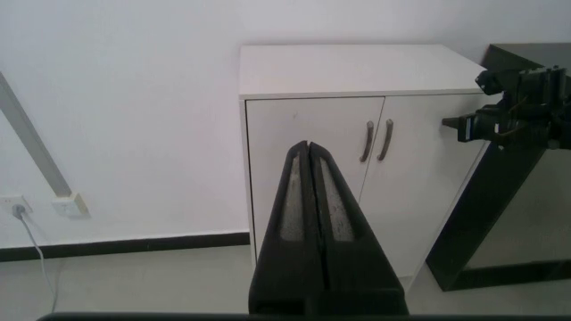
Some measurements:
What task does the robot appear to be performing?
Possibly approaching a cabinet
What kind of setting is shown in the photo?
The setting is an indoor room with a white wall and a pale floor.
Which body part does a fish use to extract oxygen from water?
Its gills
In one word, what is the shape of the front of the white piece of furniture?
Rectangular
Say the depth of the point at [395, 17].
0.673 metres
Estimate how far from the lens the cabinet at [357, 72] is.
0.538 metres
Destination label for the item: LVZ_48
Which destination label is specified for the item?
The specified destination label is LVZ_48.
